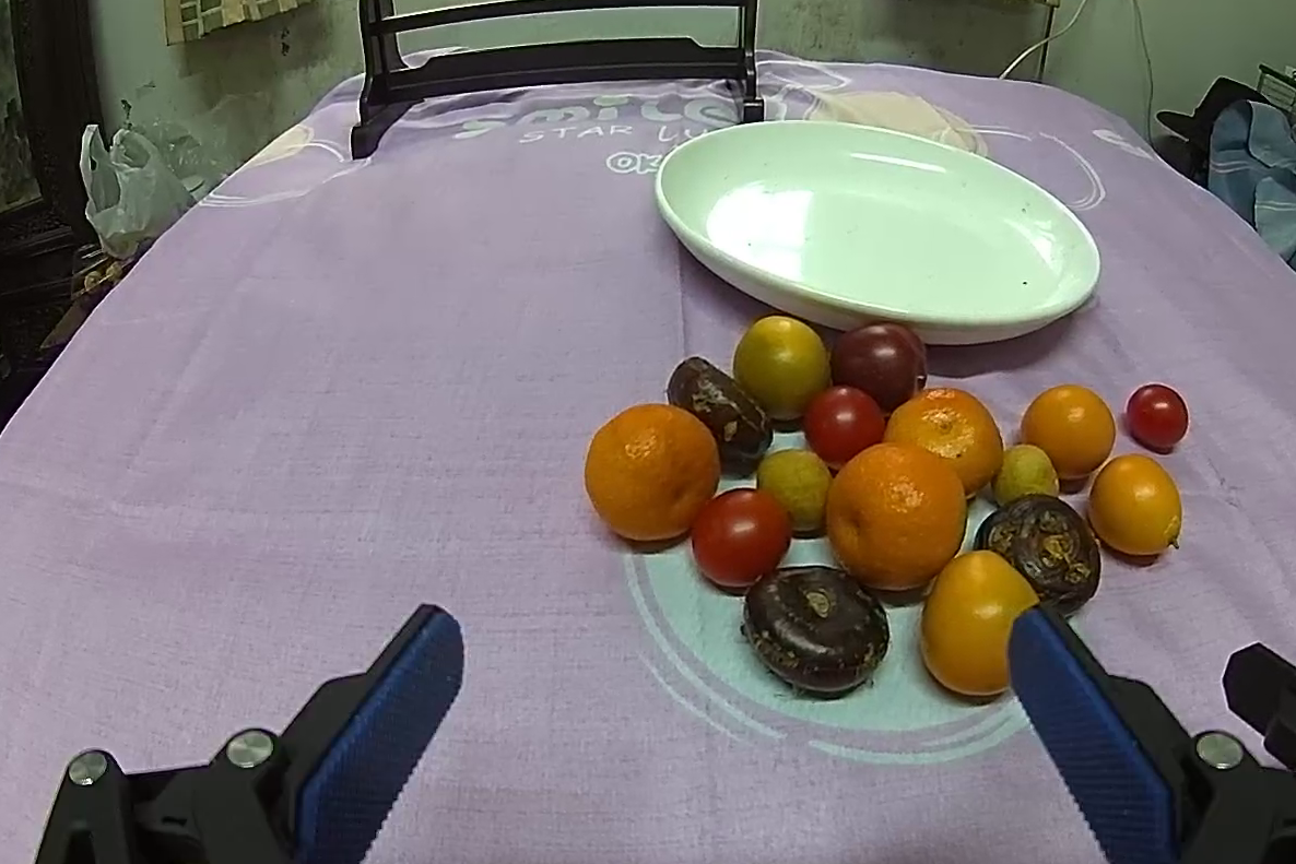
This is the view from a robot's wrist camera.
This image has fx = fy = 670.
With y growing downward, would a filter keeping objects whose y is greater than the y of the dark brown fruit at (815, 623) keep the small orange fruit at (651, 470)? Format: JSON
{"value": "no"}
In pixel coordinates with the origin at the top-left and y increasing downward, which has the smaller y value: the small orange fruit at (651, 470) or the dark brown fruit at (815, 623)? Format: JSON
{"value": "the small orange fruit"}
